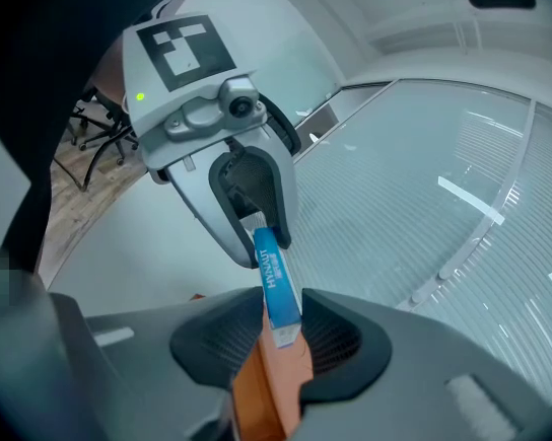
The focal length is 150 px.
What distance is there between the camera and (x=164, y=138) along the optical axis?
3.39 inches

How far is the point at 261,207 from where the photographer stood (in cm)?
15.4

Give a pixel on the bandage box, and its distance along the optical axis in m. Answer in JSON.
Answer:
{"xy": [277, 288], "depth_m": 0.109}

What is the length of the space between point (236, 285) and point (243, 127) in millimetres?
366

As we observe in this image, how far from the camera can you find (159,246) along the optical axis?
26.5cm

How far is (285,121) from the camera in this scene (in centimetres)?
42.9

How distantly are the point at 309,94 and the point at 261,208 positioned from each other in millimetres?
2108

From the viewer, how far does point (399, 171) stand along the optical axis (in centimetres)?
55.2

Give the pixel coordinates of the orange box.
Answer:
[260, 400]

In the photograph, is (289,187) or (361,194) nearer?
(289,187)

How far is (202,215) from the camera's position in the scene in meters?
0.100

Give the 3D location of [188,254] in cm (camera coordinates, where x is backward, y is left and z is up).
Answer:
(-31.3, 19.5, -7.7)

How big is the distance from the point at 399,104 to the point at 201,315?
53.48 inches

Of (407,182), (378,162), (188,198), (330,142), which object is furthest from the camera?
(330,142)

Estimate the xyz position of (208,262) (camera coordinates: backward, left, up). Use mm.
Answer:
(-349, 163, -101)

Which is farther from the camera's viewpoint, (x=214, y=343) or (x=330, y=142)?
(x=330, y=142)

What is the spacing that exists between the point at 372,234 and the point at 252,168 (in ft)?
1.839

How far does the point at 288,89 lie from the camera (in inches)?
57.02

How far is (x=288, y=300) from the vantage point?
106 mm
